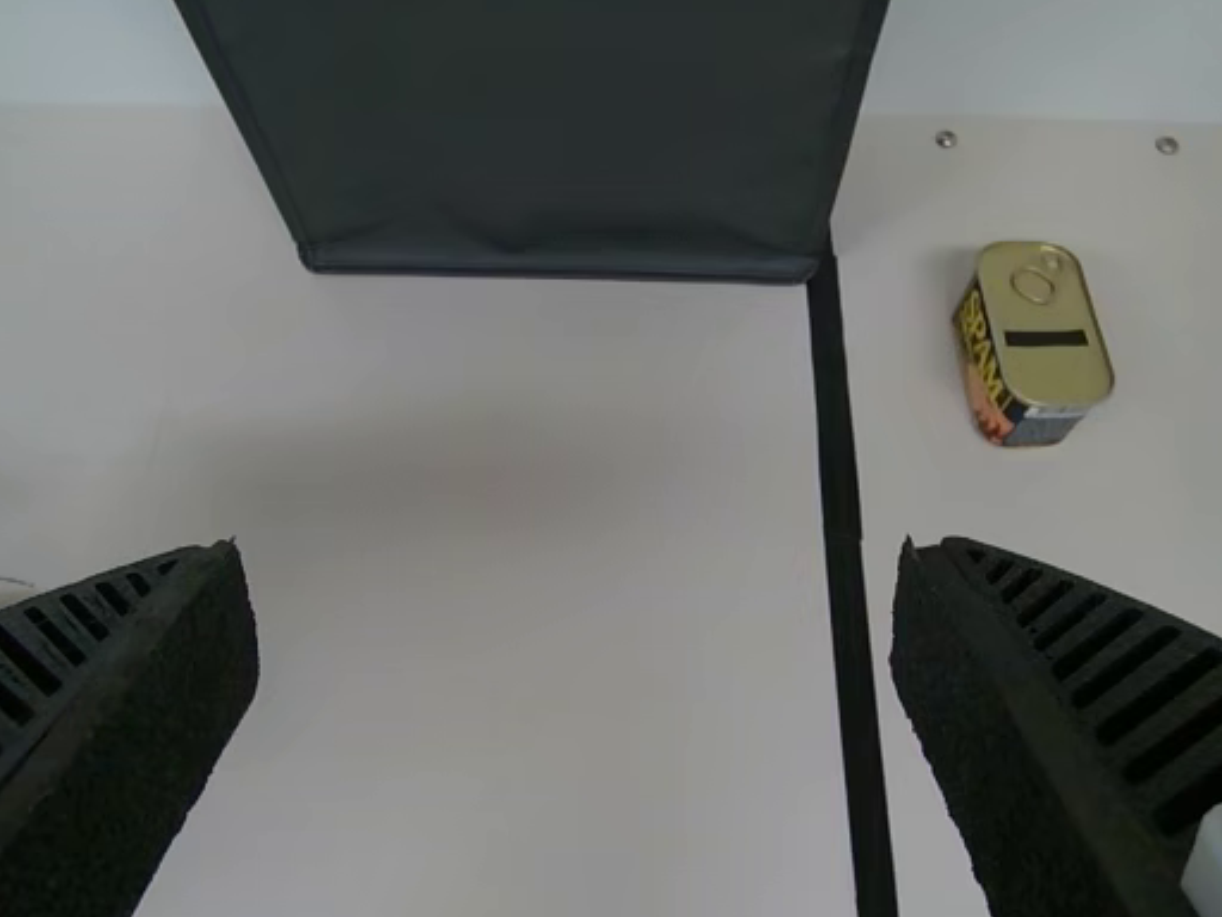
### Estimate how far the black strip @ (834,395) lies from the small gold-lidded rectangular tin @ (1029,335) in the physical scene.
(a) 101 mm
(b) 65 mm
a

### wondering how long the small gold-lidded rectangular tin @ (1029,335) is
(a) 319 mm
(b) 184 mm
(c) 61 mm
(d) 106 mm
d

